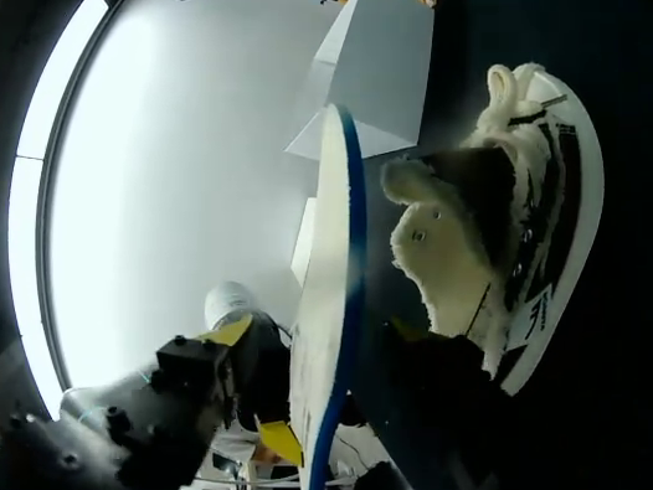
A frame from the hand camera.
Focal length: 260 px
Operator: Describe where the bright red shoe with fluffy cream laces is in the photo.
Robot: The shoe with fluffy cream laces is on the right side, but it is black and white rather than red.
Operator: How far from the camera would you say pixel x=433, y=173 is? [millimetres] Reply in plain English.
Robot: It's 93 mm away.
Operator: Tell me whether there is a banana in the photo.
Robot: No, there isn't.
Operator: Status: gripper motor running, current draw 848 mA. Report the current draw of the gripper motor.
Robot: The gripper motor is drawing 848 mA.
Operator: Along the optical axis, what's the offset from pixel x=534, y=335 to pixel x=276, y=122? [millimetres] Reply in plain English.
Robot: 1215 mm.
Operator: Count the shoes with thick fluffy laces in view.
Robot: There is one shoe with thick fluffy laces.
